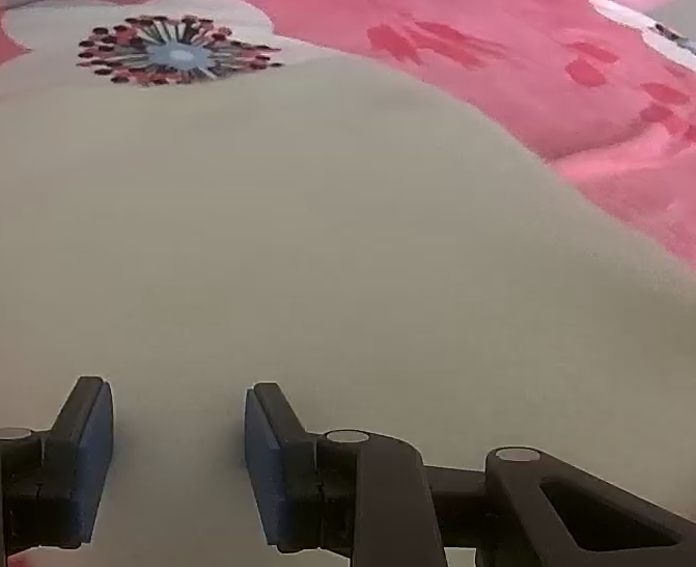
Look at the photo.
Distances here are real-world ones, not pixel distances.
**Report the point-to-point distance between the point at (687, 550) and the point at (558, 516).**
From the point at (687, 550) to the point at (558, 516) it is 1.6 cm.

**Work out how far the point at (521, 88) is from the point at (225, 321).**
A straight line from the point at (521, 88) to the point at (225, 321) would be 41.1 cm long.

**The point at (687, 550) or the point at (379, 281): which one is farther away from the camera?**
Comparing how far the point at (687, 550) and the point at (379, 281) are from the camera, the farther is the point at (379, 281).

